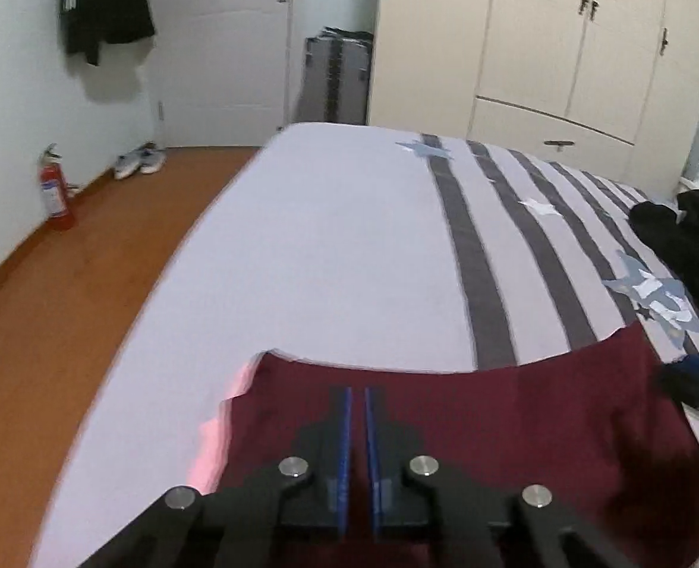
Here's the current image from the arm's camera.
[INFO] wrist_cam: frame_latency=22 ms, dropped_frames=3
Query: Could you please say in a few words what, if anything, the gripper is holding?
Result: Nothing visible between its jaws
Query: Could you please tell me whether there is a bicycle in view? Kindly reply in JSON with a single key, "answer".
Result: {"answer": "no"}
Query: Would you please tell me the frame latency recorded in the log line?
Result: The recorded frame latency is 22 ms.
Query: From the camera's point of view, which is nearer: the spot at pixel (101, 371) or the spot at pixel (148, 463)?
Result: spot at pixel (148, 463)
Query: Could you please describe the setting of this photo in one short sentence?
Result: It is a bedroom with a reddish-brown floor and pale cabinets.
